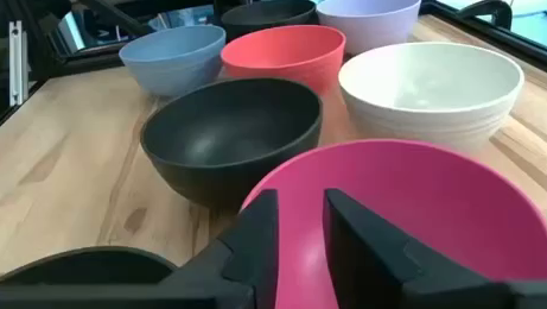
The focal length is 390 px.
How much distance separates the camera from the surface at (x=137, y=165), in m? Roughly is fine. The camera is 0.41m from the surface at (x=137, y=165).
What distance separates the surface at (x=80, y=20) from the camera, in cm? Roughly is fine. Looks like 79cm.
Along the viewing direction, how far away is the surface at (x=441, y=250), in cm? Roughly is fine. It's about 23cm away.
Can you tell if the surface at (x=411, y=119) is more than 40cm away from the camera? Nope
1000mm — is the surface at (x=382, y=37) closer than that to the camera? Yep
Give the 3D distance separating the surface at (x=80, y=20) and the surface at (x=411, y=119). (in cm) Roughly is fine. Roughly 76cm in a straight line.
